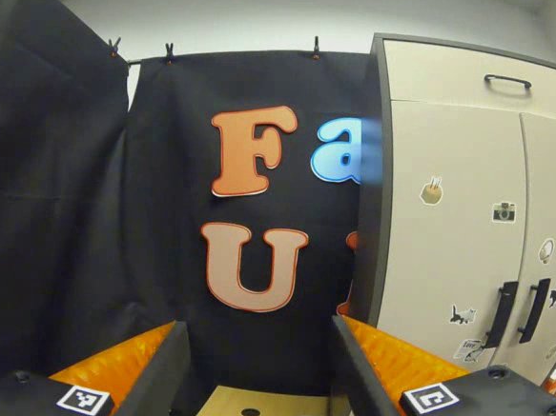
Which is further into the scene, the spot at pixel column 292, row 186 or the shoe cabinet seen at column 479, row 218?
the spot at pixel column 292, row 186

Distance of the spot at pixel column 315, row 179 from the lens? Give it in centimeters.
87.8 centimeters

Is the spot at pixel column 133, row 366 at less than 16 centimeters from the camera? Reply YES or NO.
YES

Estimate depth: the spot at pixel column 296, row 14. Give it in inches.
40.9 inches

